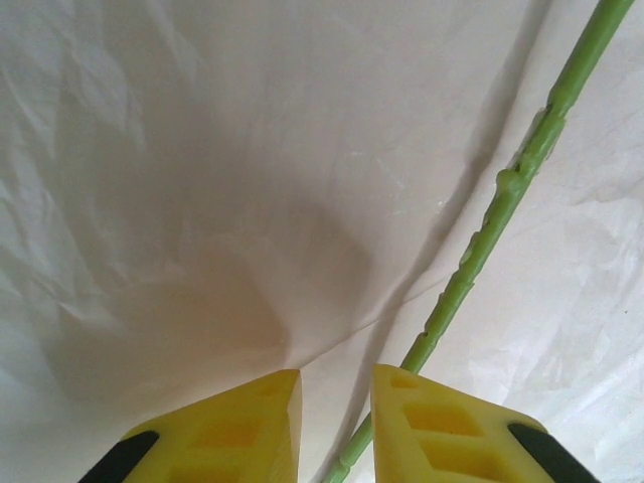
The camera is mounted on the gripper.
Estimate how far from the lens the spot at (205, 158) is. I need it in centimeters. A rough figure will do. Leave out the unit.
Answer:
7
Check whether the camera can see a green stem. Reply YES or NO.
Answer:
YES
Check if the spot at (491, 183) is closer to camera than the spot at (84, 232). Reply YES or NO.
Answer:
NO
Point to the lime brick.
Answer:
not in the image
